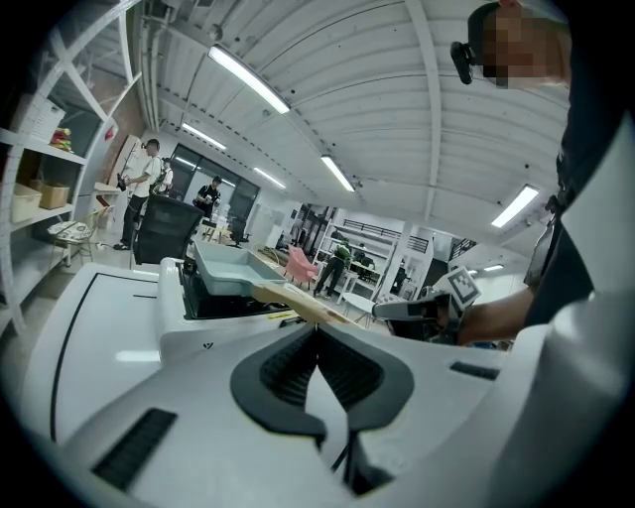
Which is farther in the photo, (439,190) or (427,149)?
(439,190)

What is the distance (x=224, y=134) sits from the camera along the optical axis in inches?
104.26

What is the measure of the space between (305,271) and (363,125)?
2753 mm

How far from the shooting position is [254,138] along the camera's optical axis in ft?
9.322

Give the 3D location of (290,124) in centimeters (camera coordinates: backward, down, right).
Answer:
(-216.7, -226.8, -46.3)

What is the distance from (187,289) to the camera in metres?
0.217

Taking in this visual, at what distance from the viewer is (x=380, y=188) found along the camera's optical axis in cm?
323.2

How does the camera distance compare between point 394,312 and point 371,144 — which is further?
point 371,144

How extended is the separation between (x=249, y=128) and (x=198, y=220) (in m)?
2.725

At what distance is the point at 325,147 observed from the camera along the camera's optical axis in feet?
8.368

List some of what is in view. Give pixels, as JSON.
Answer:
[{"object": "pan", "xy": [227, 270]}]

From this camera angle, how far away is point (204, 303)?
0.650 feet

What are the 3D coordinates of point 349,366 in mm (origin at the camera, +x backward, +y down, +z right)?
(-70, 64, 18)

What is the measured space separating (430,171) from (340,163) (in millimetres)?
1762

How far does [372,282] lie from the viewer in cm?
374.4

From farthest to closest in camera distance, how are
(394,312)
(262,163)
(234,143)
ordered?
1. (262,163)
2. (234,143)
3. (394,312)

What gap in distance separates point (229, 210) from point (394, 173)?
475.0 cm

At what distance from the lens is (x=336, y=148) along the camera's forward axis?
8.127ft
